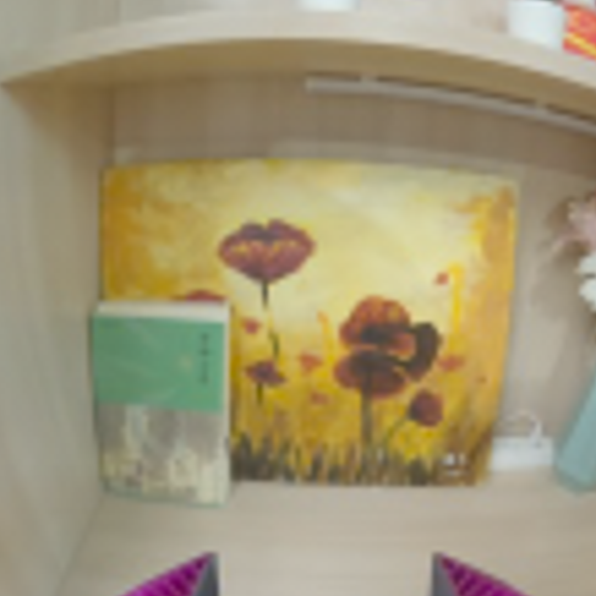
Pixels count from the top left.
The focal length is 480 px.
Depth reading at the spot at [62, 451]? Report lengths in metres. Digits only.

0.463

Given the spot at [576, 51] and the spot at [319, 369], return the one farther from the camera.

spot at [319, 369]

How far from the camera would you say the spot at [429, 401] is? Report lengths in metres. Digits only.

0.554

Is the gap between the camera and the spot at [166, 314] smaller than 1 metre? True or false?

True

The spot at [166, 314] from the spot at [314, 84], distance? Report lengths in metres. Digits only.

0.306

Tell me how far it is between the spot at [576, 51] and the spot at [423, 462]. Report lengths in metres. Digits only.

0.527

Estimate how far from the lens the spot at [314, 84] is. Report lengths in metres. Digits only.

0.502

